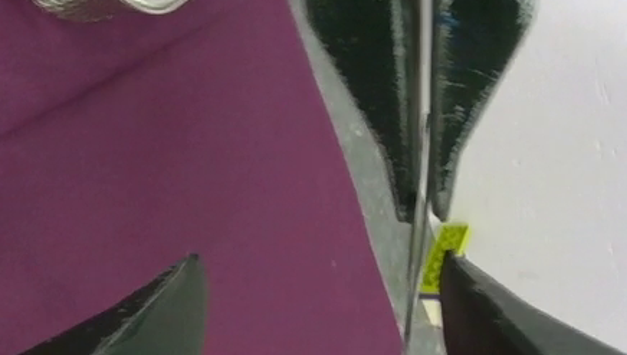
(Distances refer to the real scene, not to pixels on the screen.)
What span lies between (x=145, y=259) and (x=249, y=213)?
0.091 meters

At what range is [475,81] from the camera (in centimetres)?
15.2

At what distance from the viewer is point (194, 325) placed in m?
0.132

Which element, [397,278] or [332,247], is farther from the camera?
[397,278]

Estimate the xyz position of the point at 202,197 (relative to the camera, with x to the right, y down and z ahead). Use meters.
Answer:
(-0.066, 0.012, 0.370)

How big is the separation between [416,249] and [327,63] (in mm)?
207

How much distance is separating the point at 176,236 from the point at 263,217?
81mm

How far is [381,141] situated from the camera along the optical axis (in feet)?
0.555

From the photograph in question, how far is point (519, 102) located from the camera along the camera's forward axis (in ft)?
1.905

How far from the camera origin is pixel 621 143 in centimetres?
55.5

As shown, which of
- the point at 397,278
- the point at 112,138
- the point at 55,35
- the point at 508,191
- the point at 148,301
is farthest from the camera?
the point at 508,191

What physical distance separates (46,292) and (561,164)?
0.479 meters

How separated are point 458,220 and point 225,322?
1.202ft

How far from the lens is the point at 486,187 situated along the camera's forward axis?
2.094 feet

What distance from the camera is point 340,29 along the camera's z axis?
147 mm

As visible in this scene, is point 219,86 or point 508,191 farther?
point 508,191

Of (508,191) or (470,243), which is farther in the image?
(470,243)

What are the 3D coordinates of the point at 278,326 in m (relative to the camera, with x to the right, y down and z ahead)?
(-0.024, 0.102, 0.422)

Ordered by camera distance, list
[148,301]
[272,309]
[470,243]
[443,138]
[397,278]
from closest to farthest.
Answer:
[148,301] → [443,138] → [272,309] → [397,278] → [470,243]

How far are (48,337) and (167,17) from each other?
7.22 inches

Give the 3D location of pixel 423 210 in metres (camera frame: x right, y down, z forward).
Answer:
(0.033, 0.010, 0.187)

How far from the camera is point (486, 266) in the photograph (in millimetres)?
686

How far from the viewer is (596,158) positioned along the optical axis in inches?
22.53
